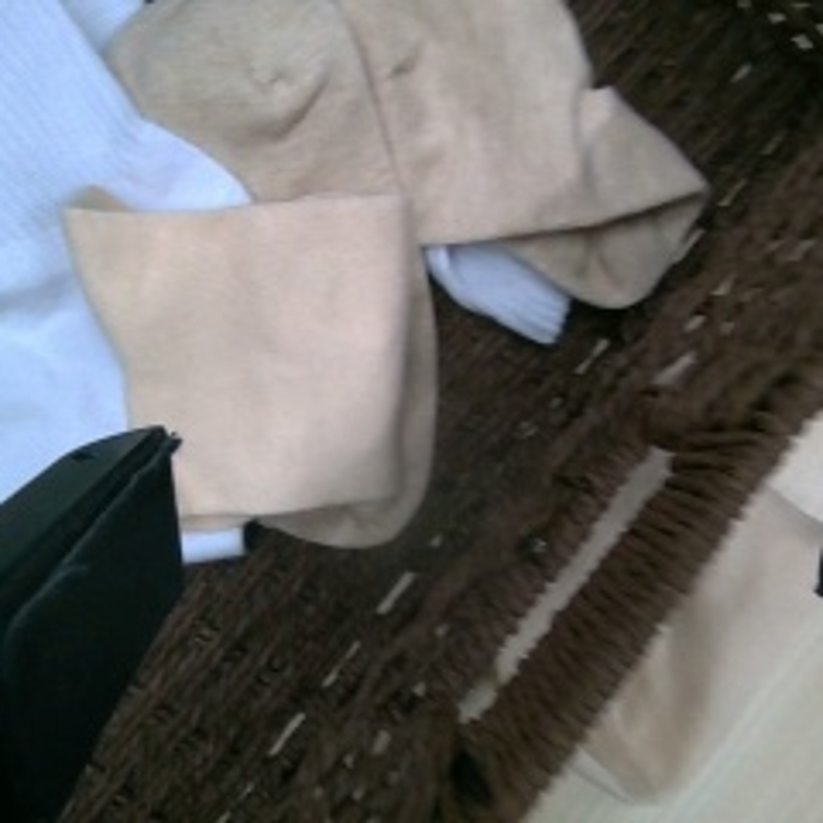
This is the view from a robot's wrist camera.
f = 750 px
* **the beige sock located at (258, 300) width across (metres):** 0.09
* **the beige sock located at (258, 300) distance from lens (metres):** 0.19
